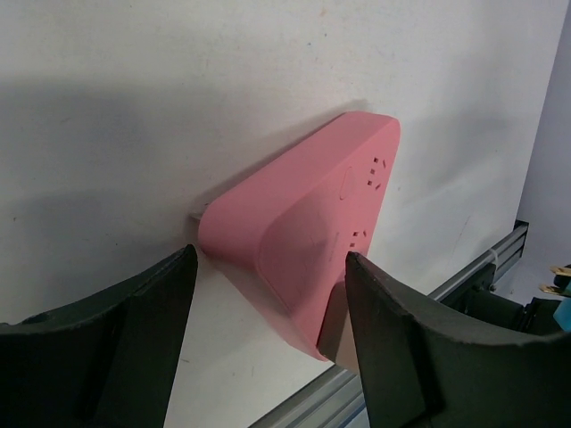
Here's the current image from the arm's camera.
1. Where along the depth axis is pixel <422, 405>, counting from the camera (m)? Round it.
0.07 m, roughly.
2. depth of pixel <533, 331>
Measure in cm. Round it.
Depth: 39 cm.
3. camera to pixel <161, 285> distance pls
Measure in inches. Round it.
Looks like 4 in.
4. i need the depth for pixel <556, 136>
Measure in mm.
It's 579 mm away.
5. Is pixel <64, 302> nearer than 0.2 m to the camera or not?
yes
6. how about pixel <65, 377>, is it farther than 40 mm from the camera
yes
